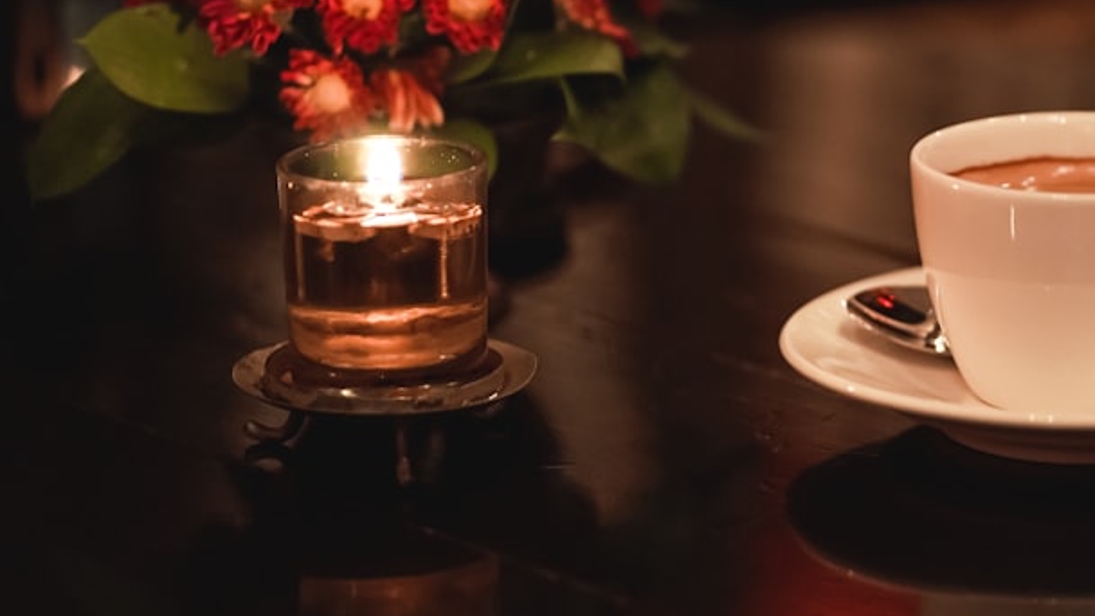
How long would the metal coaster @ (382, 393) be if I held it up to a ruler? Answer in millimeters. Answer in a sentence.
From one end to the other, the metal coaster @ (382, 393) is roughly 75 millimeters.

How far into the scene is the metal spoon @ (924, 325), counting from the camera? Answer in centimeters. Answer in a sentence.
The z-distance from the camera to the metal spoon @ (924, 325) is 94 centimeters.

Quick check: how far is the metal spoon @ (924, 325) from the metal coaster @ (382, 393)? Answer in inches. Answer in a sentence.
The straight-line distance between the metal spoon @ (924, 325) and the metal coaster @ (382, 393) is 6 inches.

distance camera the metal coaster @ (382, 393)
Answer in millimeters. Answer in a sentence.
Looking through the camera, the metal coaster @ (382, 393) is about 909 millimeters away.

